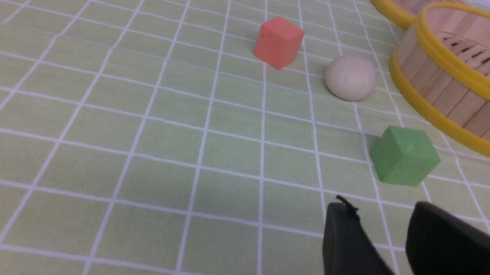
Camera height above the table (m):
0.194
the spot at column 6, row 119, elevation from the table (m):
0.000
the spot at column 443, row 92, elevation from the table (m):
0.033
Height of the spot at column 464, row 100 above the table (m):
0.039
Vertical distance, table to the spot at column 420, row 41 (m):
0.054
